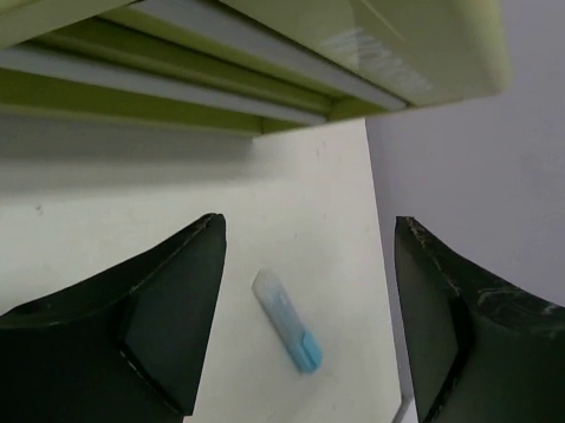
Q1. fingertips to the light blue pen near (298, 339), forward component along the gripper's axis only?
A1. 6.1 centimetres

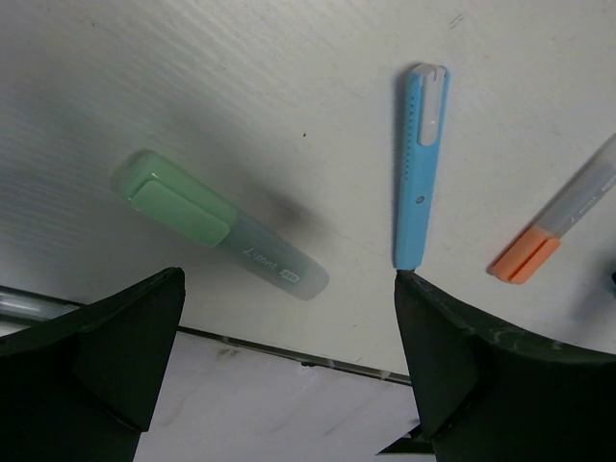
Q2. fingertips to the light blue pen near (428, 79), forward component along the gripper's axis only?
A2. 6.5 centimetres

